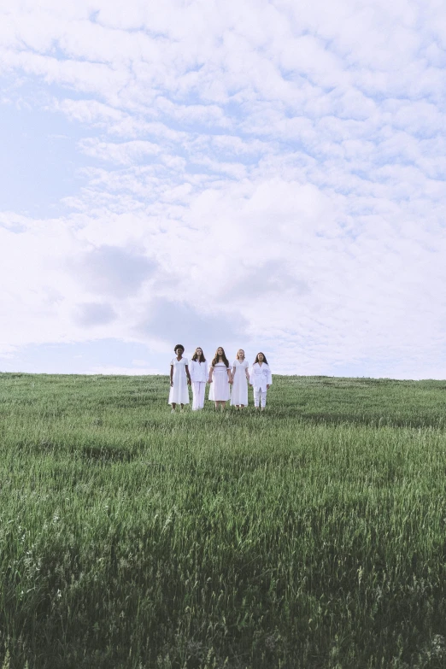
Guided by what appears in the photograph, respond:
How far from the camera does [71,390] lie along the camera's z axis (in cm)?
2691

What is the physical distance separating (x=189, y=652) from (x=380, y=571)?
216 centimetres

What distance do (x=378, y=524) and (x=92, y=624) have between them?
129 inches

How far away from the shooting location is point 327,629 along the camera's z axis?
378cm

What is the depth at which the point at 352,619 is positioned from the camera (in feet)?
12.9

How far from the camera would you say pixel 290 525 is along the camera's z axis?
5344mm

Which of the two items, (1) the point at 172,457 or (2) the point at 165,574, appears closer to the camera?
(2) the point at 165,574

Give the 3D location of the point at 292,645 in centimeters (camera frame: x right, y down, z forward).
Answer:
(52, 232, 357)

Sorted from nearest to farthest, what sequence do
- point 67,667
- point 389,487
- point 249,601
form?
point 67,667
point 249,601
point 389,487

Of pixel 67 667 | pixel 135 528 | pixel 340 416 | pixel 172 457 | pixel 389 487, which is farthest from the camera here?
pixel 340 416

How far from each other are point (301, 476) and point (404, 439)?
5.33m

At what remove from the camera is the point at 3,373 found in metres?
37.3

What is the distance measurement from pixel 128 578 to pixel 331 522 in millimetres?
2351

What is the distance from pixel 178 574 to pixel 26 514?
6.89ft

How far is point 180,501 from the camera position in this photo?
582 centimetres

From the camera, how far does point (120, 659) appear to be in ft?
11.1

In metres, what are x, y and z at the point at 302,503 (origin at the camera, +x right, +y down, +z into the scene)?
(0.97, 2.08, 5.89)

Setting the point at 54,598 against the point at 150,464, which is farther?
the point at 150,464

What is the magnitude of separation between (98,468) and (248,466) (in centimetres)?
252

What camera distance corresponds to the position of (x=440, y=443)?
433 inches

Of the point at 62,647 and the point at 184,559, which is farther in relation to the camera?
the point at 184,559

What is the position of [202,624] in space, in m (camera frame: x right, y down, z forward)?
(-0.16, 2.20, 3.63)

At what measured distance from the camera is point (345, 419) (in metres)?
18.2
